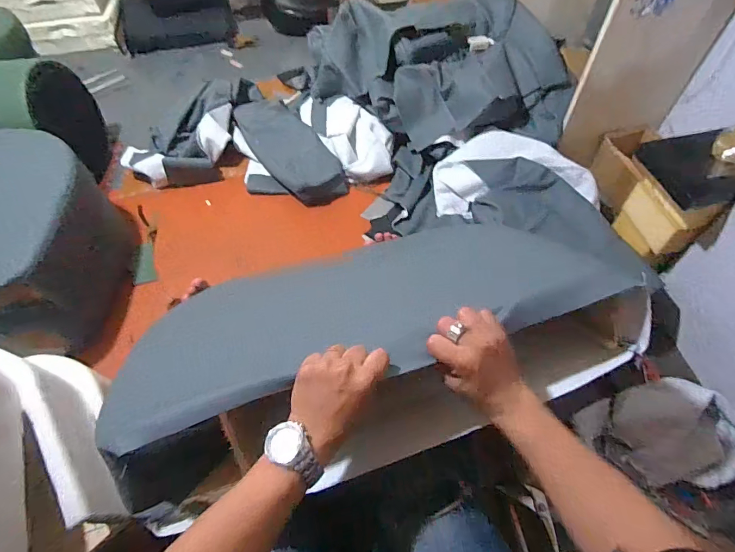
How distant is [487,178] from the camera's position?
1.077 m

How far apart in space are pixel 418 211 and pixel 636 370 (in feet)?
2.067

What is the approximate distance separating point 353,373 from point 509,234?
19.15 inches

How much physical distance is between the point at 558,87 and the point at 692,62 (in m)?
0.286

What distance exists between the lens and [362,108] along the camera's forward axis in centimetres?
120.6

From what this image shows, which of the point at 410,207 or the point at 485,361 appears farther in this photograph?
the point at 410,207

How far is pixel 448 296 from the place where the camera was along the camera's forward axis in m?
0.750

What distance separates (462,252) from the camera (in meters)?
0.778

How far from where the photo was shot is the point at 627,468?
747 mm

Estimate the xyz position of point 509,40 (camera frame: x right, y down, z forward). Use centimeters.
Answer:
(39.1, -65.0, 110.1)

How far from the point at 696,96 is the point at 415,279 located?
83.4 cm

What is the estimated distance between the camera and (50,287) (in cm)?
93.9

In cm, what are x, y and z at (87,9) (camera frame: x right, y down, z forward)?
(-107.8, -102.3, 153.4)

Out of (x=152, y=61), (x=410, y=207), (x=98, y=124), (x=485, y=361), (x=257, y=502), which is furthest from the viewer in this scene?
(x=152, y=61)

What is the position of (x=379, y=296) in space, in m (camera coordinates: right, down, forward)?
(0.023, 0.039, 0.762)

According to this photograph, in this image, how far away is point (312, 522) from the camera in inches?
20.70

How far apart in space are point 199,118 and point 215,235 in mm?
362

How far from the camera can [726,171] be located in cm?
70.8

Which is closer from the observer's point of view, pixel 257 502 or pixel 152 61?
pixel 257 502

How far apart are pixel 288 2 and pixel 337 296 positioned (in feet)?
5.252

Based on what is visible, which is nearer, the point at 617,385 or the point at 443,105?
the point at 617,385

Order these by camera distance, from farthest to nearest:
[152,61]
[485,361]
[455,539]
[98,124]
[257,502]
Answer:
[152,61] > [98,124] > [455,539] > [485,361] > [257,502]

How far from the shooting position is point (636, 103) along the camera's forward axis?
0.993 meters
